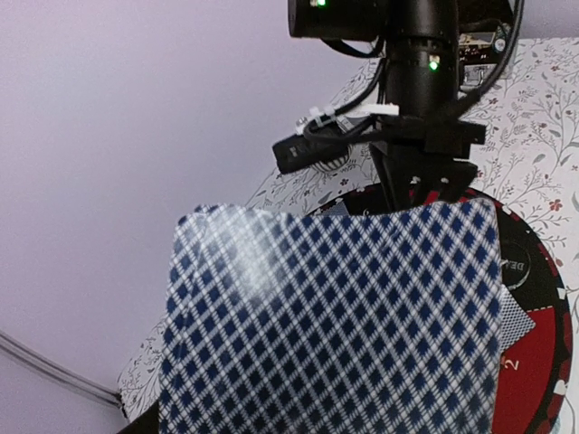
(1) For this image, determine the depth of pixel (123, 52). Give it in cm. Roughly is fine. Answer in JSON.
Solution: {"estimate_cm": 48}
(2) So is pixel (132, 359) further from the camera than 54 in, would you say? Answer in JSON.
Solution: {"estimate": false}
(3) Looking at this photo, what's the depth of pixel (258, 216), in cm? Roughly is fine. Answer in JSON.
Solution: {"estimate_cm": 7}
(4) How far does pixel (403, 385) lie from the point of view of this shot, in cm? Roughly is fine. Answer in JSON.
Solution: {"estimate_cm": 4}
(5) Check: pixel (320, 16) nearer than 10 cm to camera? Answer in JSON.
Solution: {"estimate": false}
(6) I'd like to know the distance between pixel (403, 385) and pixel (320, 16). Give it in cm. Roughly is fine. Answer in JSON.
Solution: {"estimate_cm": 19}
